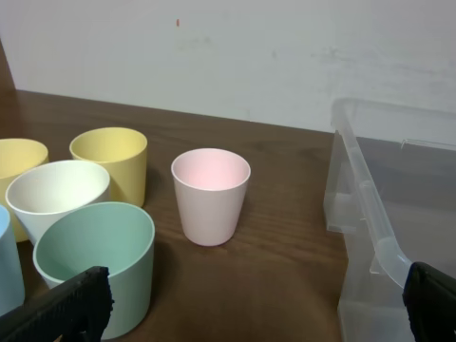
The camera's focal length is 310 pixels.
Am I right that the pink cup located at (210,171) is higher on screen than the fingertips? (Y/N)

Y

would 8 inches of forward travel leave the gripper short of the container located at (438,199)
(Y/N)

Y

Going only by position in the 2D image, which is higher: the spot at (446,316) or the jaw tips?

the jaw tips

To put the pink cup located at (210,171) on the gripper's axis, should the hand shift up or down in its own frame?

down

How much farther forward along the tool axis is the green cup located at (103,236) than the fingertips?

approximately 5.3 inches

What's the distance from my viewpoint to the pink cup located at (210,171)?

approximately 13.5 inches

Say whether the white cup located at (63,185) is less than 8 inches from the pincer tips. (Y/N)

N

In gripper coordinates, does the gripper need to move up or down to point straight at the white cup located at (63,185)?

down

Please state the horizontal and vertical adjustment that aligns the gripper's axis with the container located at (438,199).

right by 10.0 inches / down by 5.7 inches

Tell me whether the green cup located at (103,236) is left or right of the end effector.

left

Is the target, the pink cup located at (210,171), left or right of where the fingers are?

left

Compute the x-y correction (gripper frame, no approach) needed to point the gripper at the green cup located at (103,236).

left by 4.8 inches / down by 3.5 inches

